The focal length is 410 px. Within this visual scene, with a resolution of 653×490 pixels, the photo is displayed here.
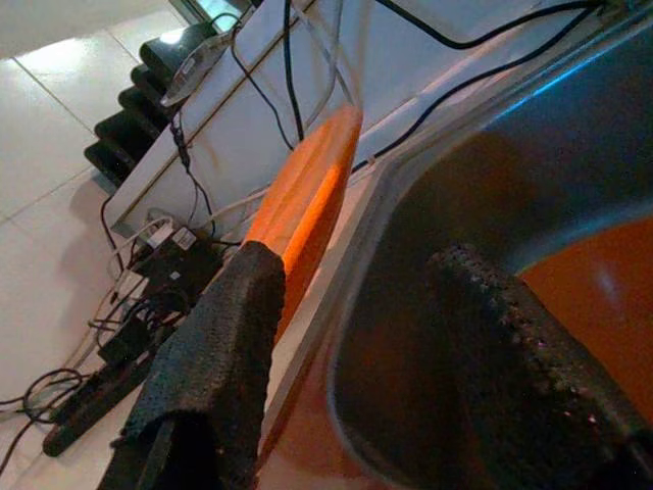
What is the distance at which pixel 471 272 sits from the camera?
8.4cm

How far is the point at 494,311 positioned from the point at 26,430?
0.828m

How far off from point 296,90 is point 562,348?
1.676 feet

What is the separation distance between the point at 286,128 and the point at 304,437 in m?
0.424

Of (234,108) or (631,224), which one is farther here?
(234,108)

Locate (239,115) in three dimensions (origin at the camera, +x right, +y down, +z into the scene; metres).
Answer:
(-0.121, -0.177, 0.580)

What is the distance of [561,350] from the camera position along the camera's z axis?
0.063 meters

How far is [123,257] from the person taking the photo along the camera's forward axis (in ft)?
2.755

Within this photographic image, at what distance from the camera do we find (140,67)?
2.198 ft

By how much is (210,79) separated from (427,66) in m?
0.281

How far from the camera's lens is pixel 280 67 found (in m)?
0.510

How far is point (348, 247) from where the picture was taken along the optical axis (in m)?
0.393

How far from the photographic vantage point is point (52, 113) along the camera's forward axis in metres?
0.891

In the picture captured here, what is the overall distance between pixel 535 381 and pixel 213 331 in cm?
5.1

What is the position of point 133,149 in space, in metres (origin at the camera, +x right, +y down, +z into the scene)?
(-0.365, -0.174, 0.778)

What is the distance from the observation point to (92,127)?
0.933m

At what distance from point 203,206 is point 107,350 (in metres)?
0.286

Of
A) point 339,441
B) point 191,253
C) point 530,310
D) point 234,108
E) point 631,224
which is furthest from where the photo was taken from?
point 191,253

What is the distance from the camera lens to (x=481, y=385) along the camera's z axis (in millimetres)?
72

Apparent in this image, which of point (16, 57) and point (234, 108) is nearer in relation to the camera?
point (234, 108)

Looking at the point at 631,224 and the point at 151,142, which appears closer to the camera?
the point at 631,224

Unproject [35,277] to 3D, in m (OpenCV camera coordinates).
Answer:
(-0.542, 0.067, 0.764)

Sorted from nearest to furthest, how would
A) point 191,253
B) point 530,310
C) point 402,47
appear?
point 530,310, point 402,47, point 191,253
